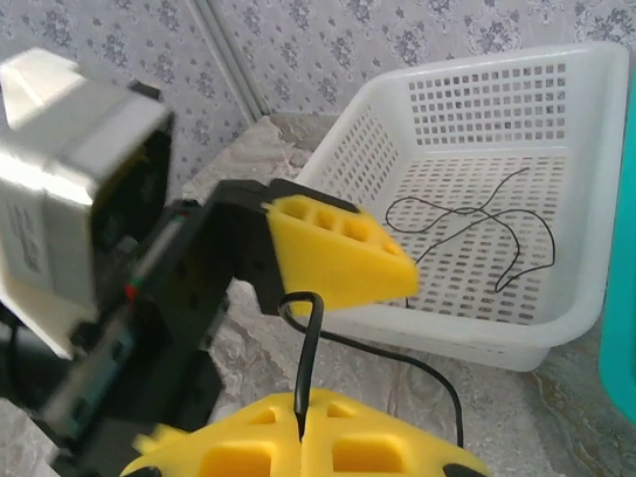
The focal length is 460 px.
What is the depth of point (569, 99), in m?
0.458
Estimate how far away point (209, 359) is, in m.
0.178
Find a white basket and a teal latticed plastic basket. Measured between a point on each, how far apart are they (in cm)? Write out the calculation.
White basket: at (437, 131), depth: about 55.3 cm
Teal latticed plastic basket: at (635, 329), depth: about 23.5 cm
Difference in the image plane: about 18.0 cm
Depth difference = 55.3 - 23.5 = 31.8 cm
Distance = sqrt(difference in the image plane^2 + depth difference^2) = sqrt(18.0^2 + 31.8^2) = 36.5 cm
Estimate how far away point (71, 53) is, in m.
0.671
